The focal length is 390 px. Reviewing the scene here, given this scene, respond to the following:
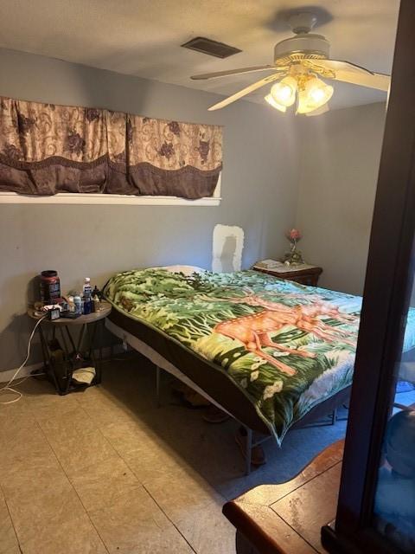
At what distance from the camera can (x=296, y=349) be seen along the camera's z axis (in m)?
2.16

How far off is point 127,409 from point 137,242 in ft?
4.69

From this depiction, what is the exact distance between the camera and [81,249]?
3.14 metres

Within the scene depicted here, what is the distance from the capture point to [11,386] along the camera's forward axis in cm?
290

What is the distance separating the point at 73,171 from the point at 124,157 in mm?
442

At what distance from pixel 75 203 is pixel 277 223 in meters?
2.30

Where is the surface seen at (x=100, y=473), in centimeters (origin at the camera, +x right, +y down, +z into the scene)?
(-56, 103, 205)

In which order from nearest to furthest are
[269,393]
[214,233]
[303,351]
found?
[269,393]
[303,351]
[214,233]

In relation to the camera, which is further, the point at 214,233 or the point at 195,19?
the point at 214,233

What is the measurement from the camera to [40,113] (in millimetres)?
2764

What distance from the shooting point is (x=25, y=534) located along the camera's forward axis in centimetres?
168

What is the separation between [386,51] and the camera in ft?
7.72

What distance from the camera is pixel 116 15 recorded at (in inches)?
77.7

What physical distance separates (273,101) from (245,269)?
7.16 ft

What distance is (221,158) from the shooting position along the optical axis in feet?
12.5

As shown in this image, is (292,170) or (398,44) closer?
(398,44)

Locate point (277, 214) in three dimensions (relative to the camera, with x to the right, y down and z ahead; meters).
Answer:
(0.80, -0.71, 4.43)

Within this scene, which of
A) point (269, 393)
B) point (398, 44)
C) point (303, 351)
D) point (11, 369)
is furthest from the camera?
point (11, 369)

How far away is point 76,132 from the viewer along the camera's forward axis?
115 inches

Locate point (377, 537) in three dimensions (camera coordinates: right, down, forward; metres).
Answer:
(0.29, 0.44, 0.66)

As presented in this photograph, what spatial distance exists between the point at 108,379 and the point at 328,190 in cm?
299

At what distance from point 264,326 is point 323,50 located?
1.55 metres

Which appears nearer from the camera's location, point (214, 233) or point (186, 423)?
point (186, 423)
